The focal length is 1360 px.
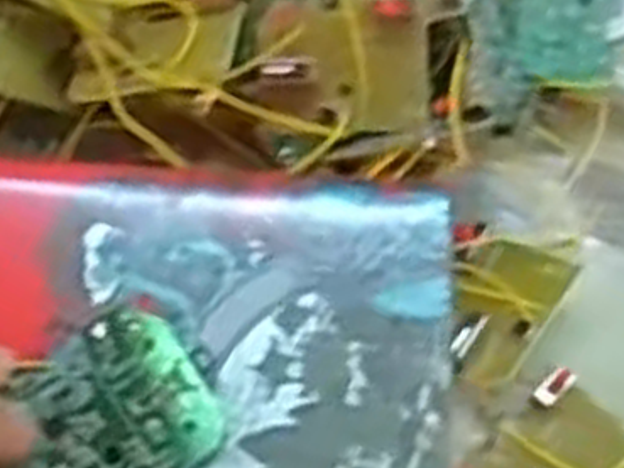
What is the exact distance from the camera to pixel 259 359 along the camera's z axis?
271 mm

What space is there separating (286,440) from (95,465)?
1.46 inches

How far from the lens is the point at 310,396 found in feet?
0.884

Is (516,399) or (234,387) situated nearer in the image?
(234,387)

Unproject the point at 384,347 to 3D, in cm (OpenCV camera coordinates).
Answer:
(1.5, 2.3, 27.3)

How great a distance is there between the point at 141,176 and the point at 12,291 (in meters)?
0.036

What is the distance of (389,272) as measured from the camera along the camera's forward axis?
0.279 m

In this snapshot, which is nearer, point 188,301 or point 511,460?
point 188,301

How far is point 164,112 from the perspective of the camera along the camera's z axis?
1.222 ft

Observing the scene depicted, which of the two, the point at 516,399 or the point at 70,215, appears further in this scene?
the point at 516,399

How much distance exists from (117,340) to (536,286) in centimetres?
14.2

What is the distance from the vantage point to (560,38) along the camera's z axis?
0.375 meters

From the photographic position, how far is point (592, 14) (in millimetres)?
382

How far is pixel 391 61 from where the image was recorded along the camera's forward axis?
0.343 meters

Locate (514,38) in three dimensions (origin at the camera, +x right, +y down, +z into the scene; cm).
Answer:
(5.5, -5.3, 36.8)

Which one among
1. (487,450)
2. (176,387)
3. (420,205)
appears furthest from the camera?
(487,450)

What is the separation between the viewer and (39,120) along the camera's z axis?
0.365 meters

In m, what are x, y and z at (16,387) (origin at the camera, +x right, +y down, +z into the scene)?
(-0.055, 0.029, 0.254)

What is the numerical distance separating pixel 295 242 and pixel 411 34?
3.32 inches

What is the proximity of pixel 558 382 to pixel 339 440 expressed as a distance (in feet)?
0.366

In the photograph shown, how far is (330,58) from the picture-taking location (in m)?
0.345

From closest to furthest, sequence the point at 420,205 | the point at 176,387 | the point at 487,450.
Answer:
1. the point at 176,387
2. the point at 420,205
3. the point at 487,450

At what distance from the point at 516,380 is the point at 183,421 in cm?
13.0
